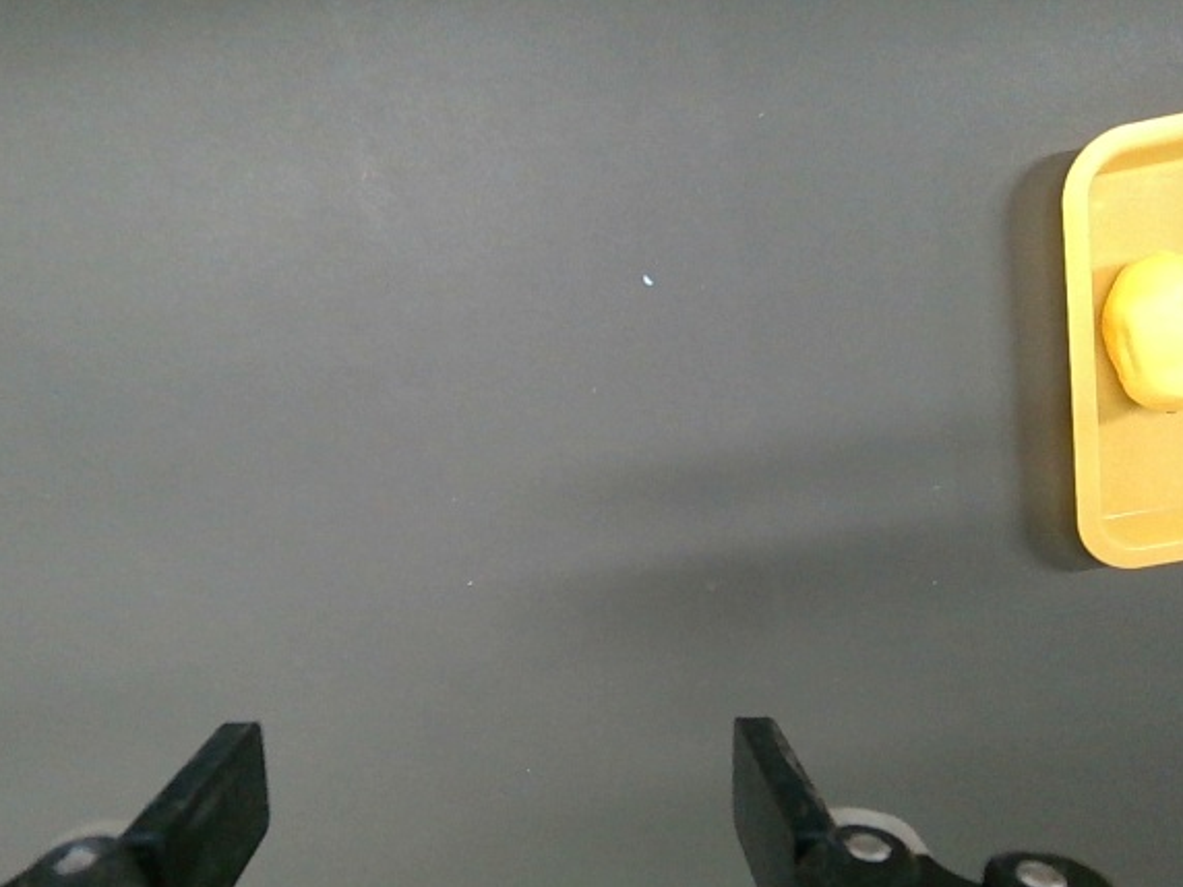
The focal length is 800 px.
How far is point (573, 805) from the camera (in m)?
0.567
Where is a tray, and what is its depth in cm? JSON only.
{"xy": [1086, 522], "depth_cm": 49.3}
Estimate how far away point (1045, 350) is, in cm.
49.3
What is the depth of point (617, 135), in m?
0.470
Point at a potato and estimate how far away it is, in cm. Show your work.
Pixel: (1159, 327)
Edge pixels: (1154, 253), (1154, 410)
Apparent size = 410 - 253 = 157 px
Physical size: about 9.1 cm
Depth = focal length * physical size / apparent size = 800 * 9.1 / 157 = 46.4 cm
